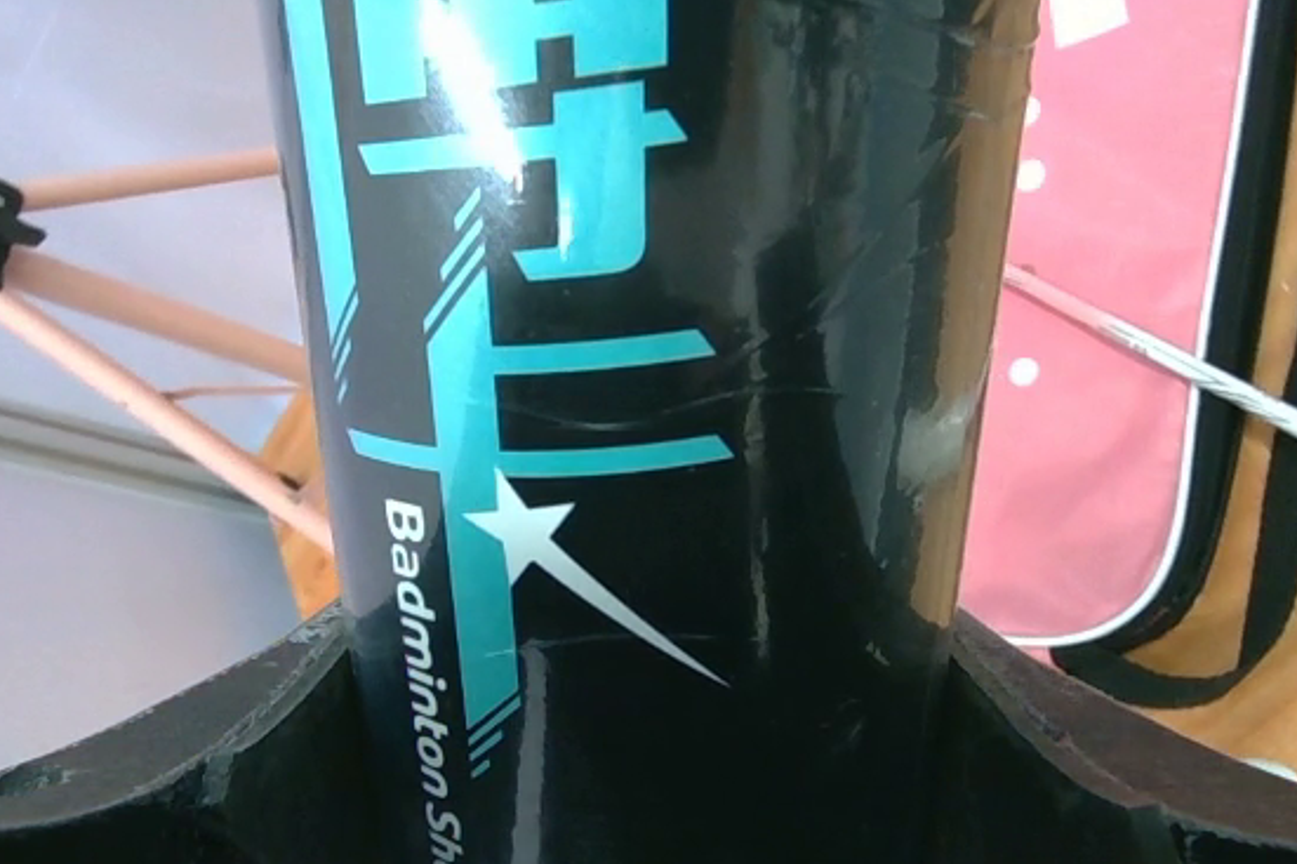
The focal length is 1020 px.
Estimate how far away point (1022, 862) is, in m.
0.085
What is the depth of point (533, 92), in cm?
6.3
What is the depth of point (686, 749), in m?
0.082
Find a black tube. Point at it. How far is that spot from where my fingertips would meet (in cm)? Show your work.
Where the fingertips would meet: pixel (653, 582), depth ~ 14.9 cm
Black tube: pixel (655, 97), depth ~ 6.3 cm
Ahead = object depth - fingertip depth = 6.3 - 14.9 = -8.6 cm
Right of the fingertips ~ 0.1 cm
Down from the fingertips ~ -4.0 cm
Distance = sqrt(ahead**2 + right**2 + down**2) = sqrt((-8.6)**2 + 0.1**2 + (-4.0)**2) = 9.5 cm
